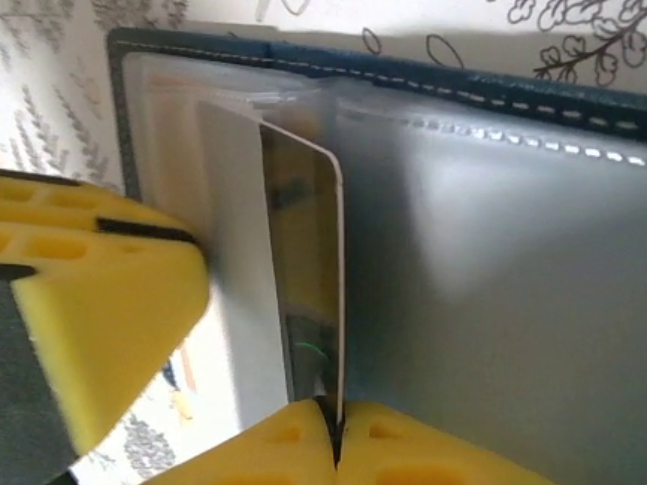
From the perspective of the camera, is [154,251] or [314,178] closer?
[314,178]

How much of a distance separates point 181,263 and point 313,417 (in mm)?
48

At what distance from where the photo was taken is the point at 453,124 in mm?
77

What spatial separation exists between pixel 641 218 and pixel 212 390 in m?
0.13

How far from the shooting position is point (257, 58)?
10.7 centimetres

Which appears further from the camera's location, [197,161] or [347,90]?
[197,161]

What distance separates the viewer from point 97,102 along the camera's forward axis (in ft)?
0.54

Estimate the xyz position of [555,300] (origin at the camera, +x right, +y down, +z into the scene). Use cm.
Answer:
(2.9, 0.7, 7.3)

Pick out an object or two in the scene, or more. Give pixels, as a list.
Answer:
- card (313, 255)

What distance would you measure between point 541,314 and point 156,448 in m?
0.18

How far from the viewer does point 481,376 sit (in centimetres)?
8.6

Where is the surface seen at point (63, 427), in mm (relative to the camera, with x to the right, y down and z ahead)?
(-45, 32, 103)

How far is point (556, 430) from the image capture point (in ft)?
0.26

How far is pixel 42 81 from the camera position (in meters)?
0.19

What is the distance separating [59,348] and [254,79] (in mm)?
57

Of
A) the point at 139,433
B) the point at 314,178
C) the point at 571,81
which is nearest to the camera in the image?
the point at 571,81

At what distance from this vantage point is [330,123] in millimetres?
89

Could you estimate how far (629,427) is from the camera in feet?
0.24
